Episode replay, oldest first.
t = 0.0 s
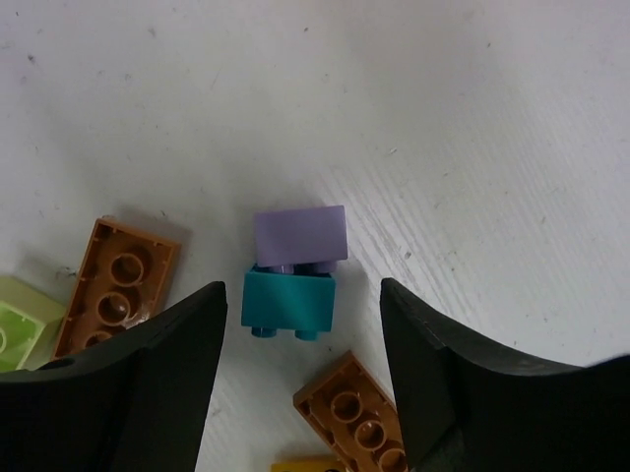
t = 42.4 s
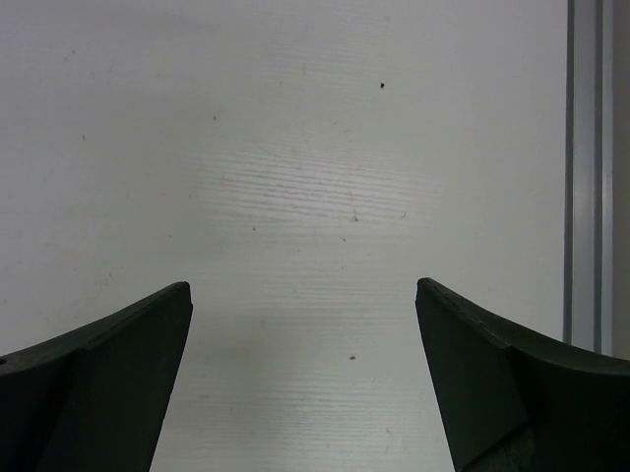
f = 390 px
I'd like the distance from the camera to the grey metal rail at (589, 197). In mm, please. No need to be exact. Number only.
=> 330
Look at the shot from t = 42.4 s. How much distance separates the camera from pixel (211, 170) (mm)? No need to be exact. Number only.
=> 273
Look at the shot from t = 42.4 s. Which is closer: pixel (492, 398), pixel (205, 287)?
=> pixel (492, 398)
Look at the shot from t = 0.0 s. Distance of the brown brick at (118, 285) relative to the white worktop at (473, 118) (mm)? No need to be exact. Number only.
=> 165
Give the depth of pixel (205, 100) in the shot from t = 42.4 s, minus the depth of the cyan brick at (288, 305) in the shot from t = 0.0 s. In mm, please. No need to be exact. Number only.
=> 140
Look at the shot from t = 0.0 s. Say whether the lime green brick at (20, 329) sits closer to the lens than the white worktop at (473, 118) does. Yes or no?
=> Yes.
